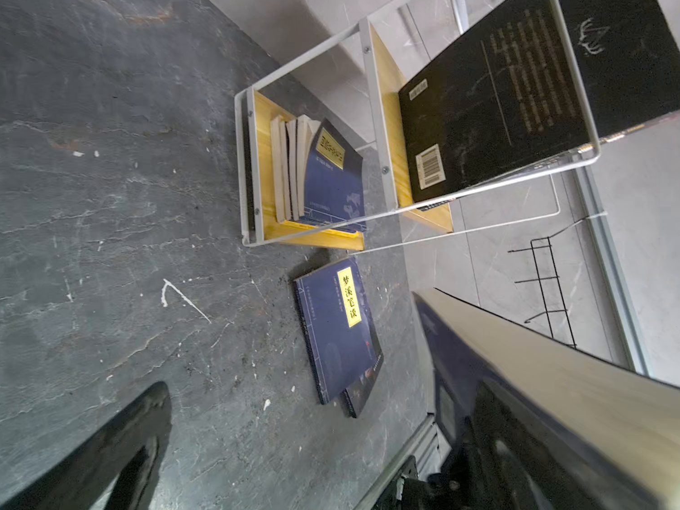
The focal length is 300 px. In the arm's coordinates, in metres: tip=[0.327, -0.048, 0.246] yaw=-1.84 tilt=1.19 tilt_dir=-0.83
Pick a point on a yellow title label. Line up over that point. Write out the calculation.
Yellow title label: at (346, 279)
Spot straight below the gripper: (55, 391)
Offset right in the picture ≈ 0.351 m
Offset up in the picture ≈ 0.154 m
Picture right, in the arm's axes = (cos(yaw), sin(yaw)) = (cos(-1.84), sin(-1.84)) = (-0.266, -0.964)
Picture up, in the arm's axes = (-sin(yaw), cos(yaw)) = (0.964, -0.266)
Move = offset right × picture right + offset up × picture up = 0.351 × (-0.266, -0.964) + 0.154 × (0.964, -0.266) = (0.055, -0.379) m
Goal = tip + move = (0.327, -0.048) + (0.055, -0.379) = (0.382, -0.427) m
Distance to move = √(0.055² + (-0.379)²) = 0.383 m
Already lined up (within 0.02 m)? 0.383 ≥ 0.02, so no
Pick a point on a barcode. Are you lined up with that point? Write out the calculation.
Barcode: at (430, 170)
Spot straight below the gripper: (55, 391)
Offset right in the picture ≈ 0.200 m
Offset up in the picture ≈ 0.195 m
Picture right, in the arm's axes = (cos(yaw), sin(yaw)) = (cos(-1.84), sin(-1.84)) = (-0.266, -0.964)
Picture up, in the arm's axes = (-sin(yaw), cos(yaw)) = (0.964, -0.266)
Move = offset right × picture right + offset up × picture up = 0.200 × (-0.266, -0.964) + 0.195 × (0.964, -0.266) = (0.135, -0.245) m
Goal = tip + move = (0.327, -0.048) + (0.135, -0.245) = (0.462, -0.293) m
Distance to move = √(0.135² + (-0.245)²) = 0.280 m
Lined up (within 0.02 m)? 0.280 ≥ 0.02, so no
